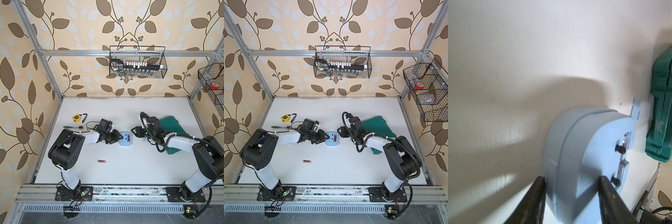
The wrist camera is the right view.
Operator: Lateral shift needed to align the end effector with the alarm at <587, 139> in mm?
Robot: 9 millimeters right
